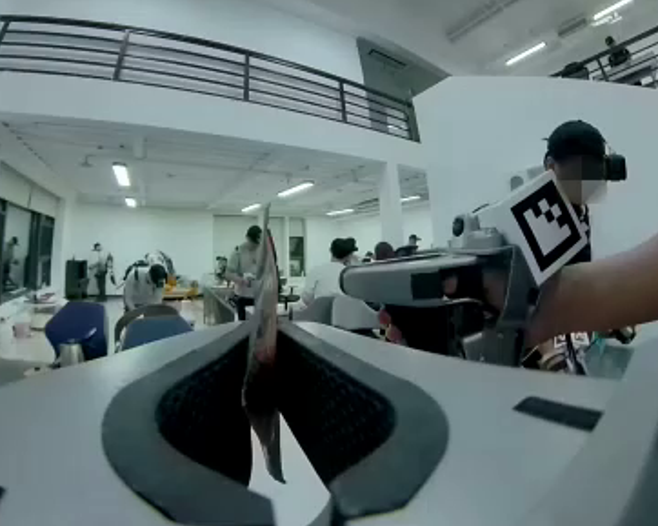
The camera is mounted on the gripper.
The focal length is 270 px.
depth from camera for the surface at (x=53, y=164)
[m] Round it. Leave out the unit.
3.4

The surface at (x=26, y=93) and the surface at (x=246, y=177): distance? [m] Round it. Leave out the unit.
4.0

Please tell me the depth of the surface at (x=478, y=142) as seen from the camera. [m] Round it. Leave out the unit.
4.0

